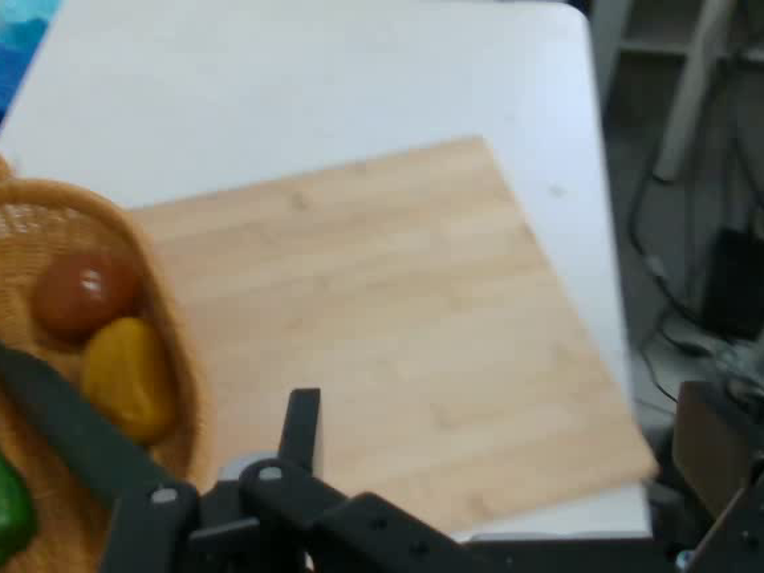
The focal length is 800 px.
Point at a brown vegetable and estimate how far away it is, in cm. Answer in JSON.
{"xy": [84, 291], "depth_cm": 58.5}
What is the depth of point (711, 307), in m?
1.649
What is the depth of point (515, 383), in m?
0.610
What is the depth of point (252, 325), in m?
0.641
